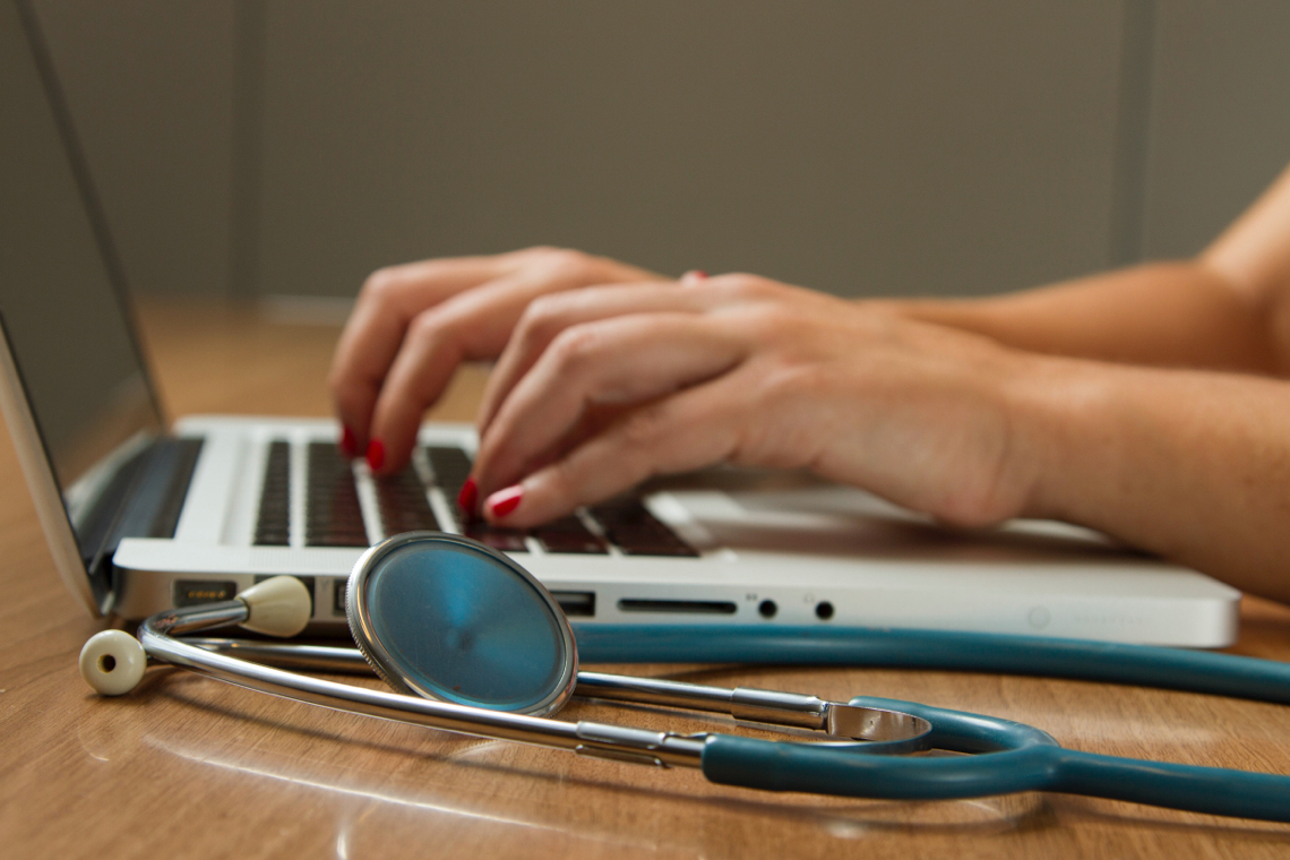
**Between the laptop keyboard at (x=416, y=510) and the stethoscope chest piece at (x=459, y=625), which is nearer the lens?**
The stethoscope chest piece.

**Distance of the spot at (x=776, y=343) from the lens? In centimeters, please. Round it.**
40 cm.

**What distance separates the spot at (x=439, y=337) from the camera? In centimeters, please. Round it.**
47 cm.

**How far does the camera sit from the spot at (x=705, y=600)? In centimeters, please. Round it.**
34 cm.

